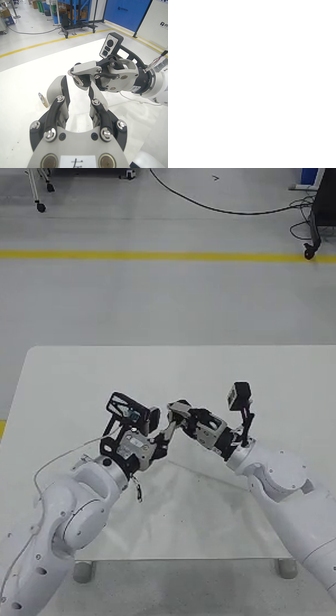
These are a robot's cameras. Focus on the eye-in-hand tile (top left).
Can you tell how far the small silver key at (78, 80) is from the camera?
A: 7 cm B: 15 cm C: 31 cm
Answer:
B
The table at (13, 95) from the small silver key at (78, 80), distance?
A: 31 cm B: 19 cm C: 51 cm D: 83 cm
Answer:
A
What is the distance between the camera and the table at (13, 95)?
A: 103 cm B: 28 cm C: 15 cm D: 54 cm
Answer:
B
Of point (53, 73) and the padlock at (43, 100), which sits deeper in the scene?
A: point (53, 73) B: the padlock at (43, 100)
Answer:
A
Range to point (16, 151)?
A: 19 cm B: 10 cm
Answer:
A
